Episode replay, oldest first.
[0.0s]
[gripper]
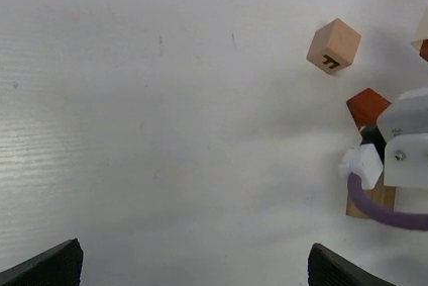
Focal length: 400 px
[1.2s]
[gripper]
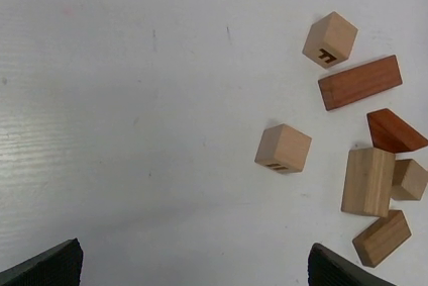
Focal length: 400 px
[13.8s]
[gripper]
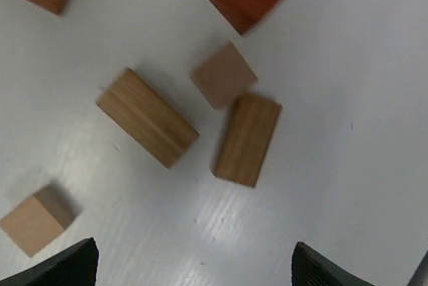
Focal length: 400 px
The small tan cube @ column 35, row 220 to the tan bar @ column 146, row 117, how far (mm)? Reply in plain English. Straight-line distance, the small tan cube @ column 35, row 220 to the tan bar @ column 146, row 117: 94 mm.
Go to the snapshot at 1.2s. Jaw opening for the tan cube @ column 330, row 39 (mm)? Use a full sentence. Edge to edge, the tan cube @ column 330, row 39 spans 41 mm.
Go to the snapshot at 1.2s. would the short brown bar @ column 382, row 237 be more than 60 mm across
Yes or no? No
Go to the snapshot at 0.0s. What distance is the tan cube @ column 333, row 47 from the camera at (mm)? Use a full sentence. The camera is separated from the tan cube @ column 333, row 47 by 333 mm.
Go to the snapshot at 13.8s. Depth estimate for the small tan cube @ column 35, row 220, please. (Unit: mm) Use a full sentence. The image puts the small tan cube @ column 35, row 220 at a depth of 244 mm.
